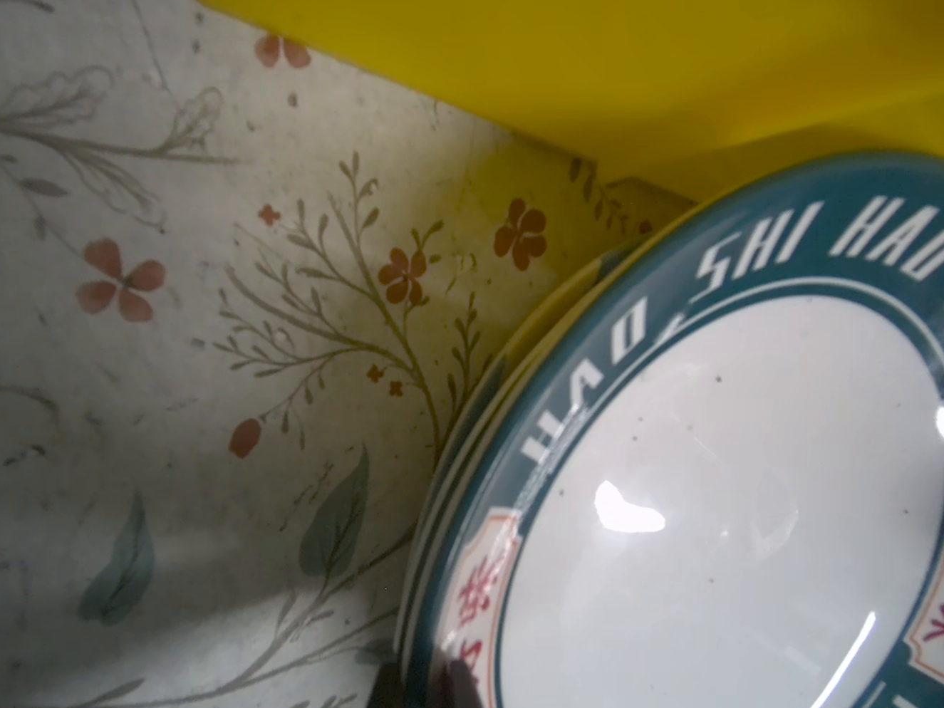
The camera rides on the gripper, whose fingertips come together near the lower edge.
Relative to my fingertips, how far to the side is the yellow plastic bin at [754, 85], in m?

Something like 0.054 metres right.

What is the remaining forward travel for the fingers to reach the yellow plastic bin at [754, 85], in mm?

Approximately 27 millimetres.

